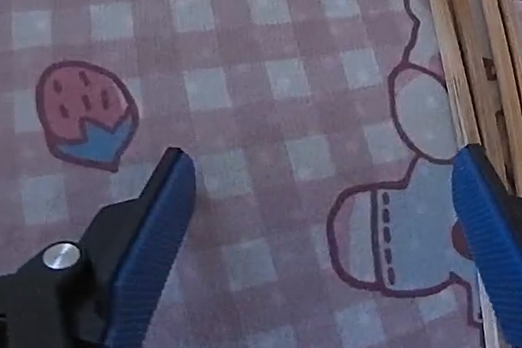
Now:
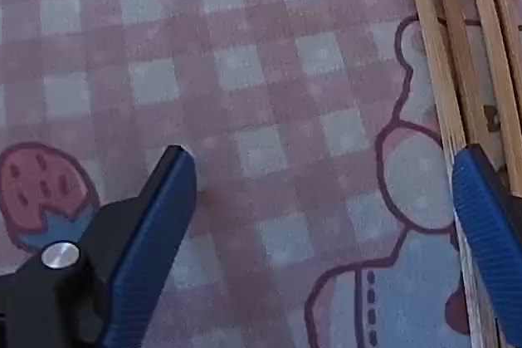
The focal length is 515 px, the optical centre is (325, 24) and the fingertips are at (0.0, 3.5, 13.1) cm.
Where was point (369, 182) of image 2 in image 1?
[383, 112]
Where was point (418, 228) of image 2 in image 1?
[427, 157]
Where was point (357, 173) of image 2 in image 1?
[372, 103]
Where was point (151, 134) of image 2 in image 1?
[189, 57]
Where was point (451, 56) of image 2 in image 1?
[453, 14]
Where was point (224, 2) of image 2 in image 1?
out of view
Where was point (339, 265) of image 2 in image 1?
[357, 185]
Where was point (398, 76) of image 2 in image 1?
[407, 26]
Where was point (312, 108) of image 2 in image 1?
[332, 45]
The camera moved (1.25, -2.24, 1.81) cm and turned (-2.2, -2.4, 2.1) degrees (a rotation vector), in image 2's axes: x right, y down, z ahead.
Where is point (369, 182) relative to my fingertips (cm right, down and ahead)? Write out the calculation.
Match in image 1: (383, 112)
Lens distortion: small
Corrected for the turn = (383, 112) rotated by (2.2, 2.4, -2.1) degrees = (407, 90)
Disparity in y = 90 - 182 = -92 px
Pixels from centre = 90 - 24 = 66 px
Depth = (focal length * move down - pixels from centre * move ahead) / disparity = (515 * (-2.24) - 66 * 1.81) / (-92) = (-1153.6 - 119.46) / (-92) = -1273.06 / (-92) = 13.8 cm
Right of the camera: about 1.2 cm
Down from the camera: about 4.4 cm
Offset = (right, down, depth) - fingertips = (1.2, 4.4, 13.8) - (0.0, 3.5, 13.1) = (1.2, 0.9, 0.7) cm
If I closed now, would that point be between the fingertips? maybe
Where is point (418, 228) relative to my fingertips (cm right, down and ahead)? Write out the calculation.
Match in image 1: (427, 157)
Lens distortion: too large to triangulate
Depth: about 13.0 cm
Right of the camera: about 2.5 cm
Down from the camera: about 5.5 cm
Offset = (right, down, depth) - fingertips = (2.5, 5.5, 13.0) - (0.0, 3.5, 13.1) = (2.5, 2.0, -0.1) cm
If I closed now, would that point be between the fingertips? no
